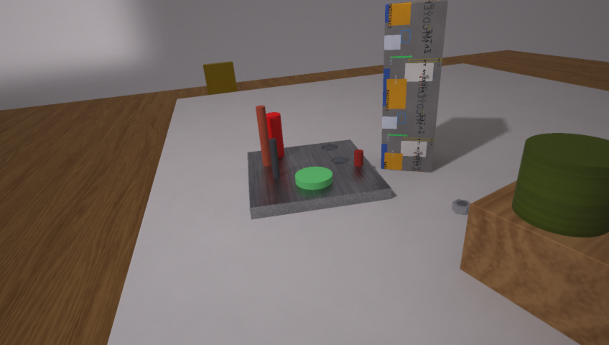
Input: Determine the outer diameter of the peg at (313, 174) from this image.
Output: Roughly 4 centimeters
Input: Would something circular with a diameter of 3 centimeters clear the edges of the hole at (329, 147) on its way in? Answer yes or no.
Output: No
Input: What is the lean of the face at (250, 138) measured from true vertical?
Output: Roughly 90°
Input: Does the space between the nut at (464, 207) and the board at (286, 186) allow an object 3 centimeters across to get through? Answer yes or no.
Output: Yes
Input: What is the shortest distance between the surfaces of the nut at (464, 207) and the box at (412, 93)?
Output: Roughly 7 centimeters
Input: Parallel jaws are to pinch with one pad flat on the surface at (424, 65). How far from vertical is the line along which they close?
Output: Roughly 90°
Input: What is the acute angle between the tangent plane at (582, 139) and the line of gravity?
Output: Roughly 90°
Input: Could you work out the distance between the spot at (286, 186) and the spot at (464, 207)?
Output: Roughly 15 centimeters
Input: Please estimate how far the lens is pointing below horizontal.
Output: Roughly 25°
